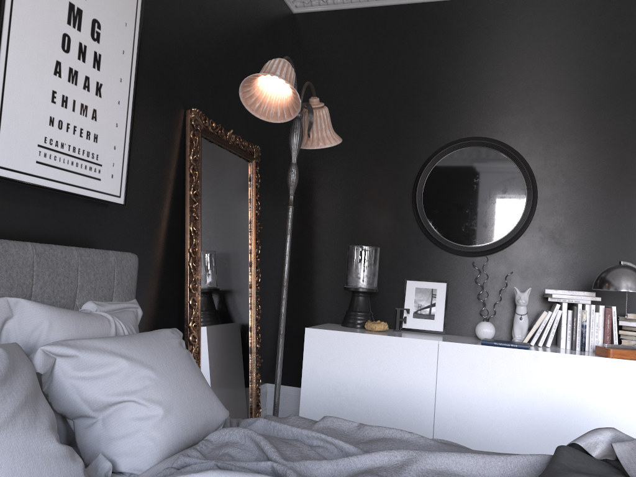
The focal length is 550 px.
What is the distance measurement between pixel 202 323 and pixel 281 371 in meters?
0.59

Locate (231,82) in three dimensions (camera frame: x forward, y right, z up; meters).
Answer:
(3.78, -0.59, 1.14)

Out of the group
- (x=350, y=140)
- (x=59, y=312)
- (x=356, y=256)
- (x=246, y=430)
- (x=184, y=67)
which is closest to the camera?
(x=246, y=430)

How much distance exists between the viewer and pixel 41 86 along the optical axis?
2165 millimetres

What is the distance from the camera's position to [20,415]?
1316mm

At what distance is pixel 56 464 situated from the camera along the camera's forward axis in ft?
4.36

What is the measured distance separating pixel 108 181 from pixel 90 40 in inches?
24.4

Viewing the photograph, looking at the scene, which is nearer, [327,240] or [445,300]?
[445,300]

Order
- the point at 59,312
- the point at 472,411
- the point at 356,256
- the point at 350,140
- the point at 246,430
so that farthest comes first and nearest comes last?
the point at 350,140
the point at 356,256
the point at 472,411
the point at 59,312
the point at 246,430

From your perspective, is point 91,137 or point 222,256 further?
point 222,256

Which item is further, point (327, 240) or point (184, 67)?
point (327, 240)

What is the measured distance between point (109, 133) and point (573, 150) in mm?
3217

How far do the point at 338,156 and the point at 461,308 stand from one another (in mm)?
1586

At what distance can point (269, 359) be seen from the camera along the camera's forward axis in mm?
4648

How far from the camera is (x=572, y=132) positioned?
13.3 feet

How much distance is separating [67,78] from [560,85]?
3414 mm

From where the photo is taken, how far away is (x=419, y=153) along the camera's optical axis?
438 centimetres

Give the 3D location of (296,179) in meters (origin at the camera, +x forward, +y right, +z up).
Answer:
(3.12, -0.12, 0.40)

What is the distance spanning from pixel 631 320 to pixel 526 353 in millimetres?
813

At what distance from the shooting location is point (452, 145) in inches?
167

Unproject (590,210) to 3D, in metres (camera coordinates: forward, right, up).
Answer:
(3.98, 1.97, 0.28)

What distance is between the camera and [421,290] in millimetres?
4266

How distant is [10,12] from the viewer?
2013 millimetres
